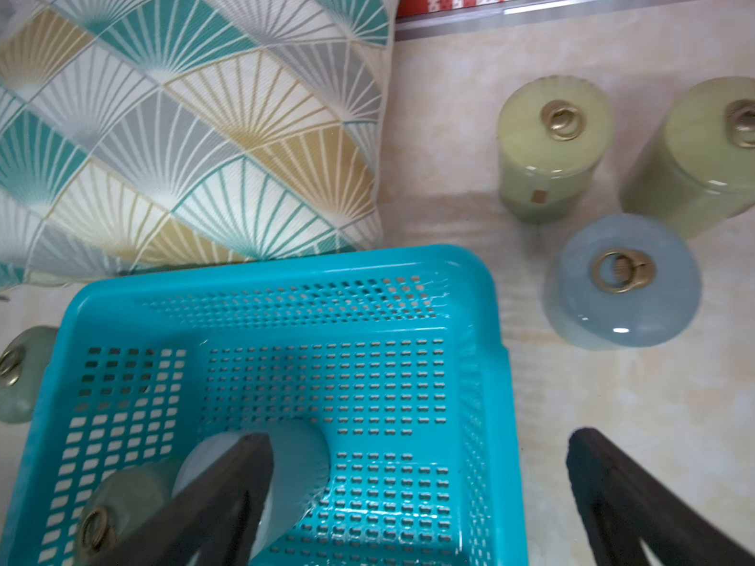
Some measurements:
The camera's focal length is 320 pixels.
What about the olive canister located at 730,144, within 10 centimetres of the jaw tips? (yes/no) no
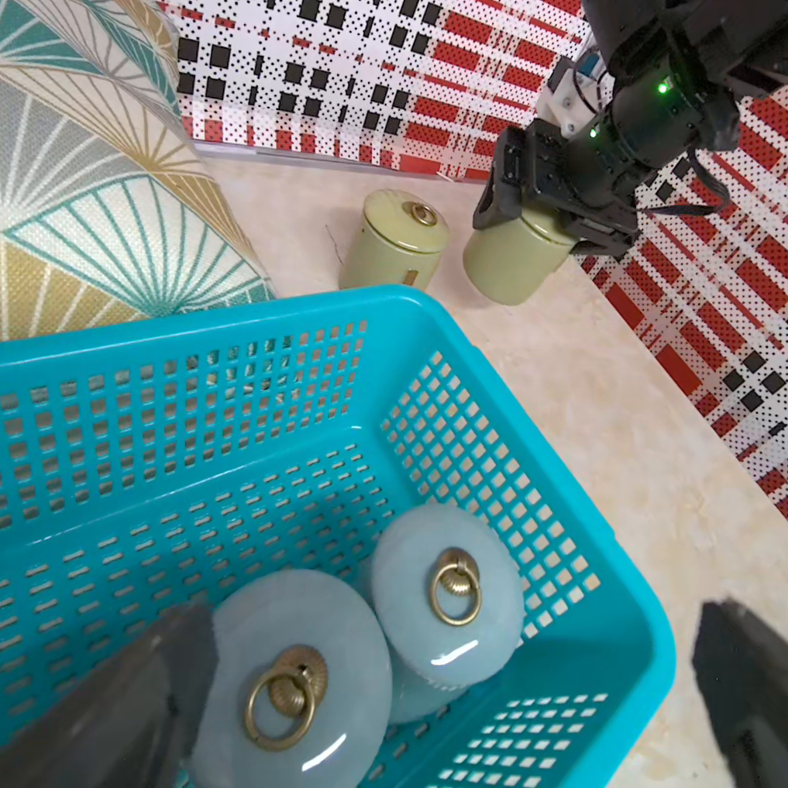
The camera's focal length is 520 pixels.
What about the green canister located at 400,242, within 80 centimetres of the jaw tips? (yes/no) yes
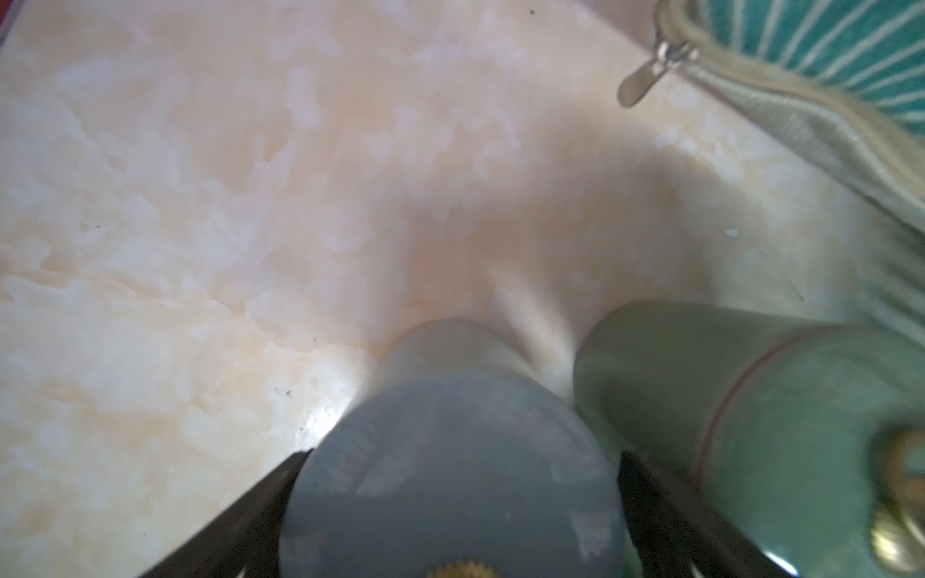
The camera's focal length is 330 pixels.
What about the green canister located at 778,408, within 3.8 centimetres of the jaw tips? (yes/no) no
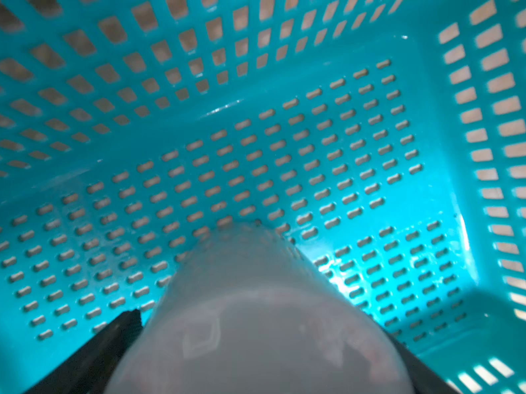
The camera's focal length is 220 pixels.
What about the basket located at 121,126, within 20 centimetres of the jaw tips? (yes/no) yes
